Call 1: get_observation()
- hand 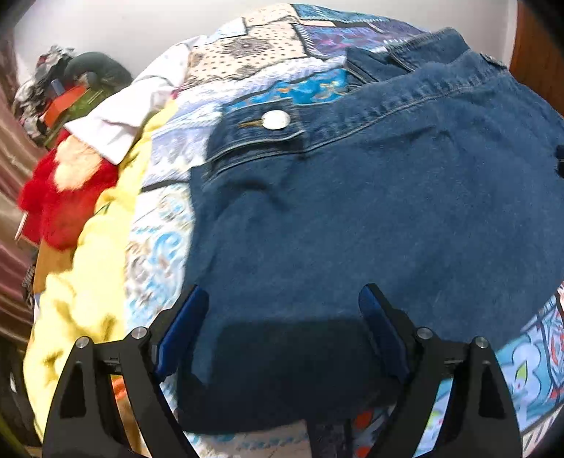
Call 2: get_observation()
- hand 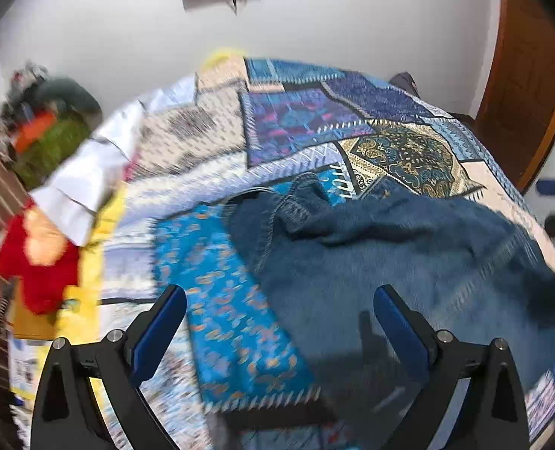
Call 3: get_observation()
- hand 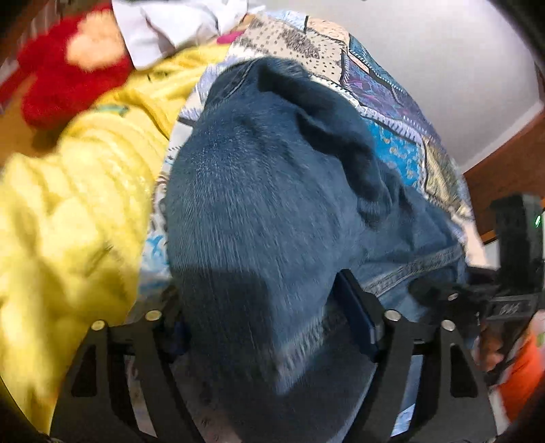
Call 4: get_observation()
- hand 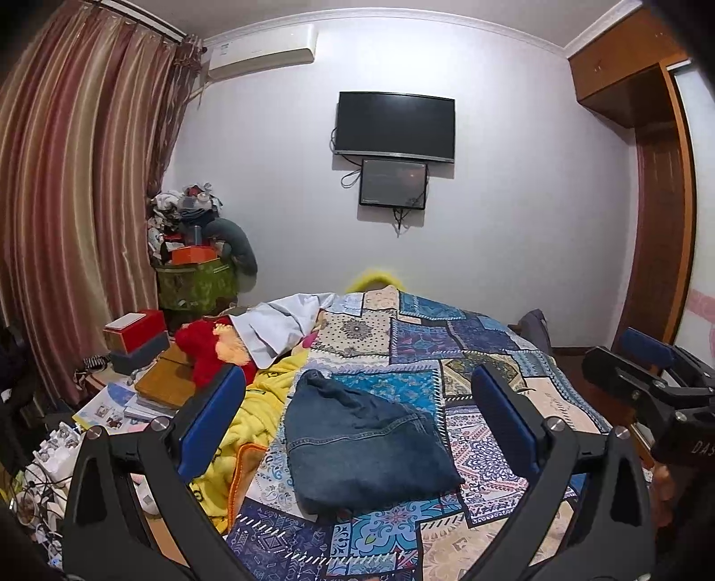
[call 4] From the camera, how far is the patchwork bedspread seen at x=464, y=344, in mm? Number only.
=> 749
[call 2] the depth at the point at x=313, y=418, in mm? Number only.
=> 160
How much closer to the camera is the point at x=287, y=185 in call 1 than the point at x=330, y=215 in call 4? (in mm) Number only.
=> 1574
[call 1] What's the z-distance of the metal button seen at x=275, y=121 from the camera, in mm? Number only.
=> 141
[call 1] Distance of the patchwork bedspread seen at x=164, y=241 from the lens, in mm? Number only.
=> 147
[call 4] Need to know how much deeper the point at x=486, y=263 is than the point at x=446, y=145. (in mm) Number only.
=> 221
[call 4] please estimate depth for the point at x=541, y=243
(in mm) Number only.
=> 1591
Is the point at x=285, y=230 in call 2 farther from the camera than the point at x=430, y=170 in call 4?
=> no
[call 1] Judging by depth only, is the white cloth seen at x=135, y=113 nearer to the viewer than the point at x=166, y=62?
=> yes
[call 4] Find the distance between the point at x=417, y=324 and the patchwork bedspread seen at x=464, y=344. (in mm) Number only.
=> 215
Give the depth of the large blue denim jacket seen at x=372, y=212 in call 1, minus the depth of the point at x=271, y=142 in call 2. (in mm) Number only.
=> -225
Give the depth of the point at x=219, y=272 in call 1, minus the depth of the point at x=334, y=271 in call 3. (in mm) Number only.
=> 36
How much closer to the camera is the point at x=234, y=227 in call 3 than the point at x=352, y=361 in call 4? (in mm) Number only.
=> 639
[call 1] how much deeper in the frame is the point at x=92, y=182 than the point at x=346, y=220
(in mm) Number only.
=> 110
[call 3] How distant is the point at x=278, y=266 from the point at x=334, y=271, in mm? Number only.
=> 33
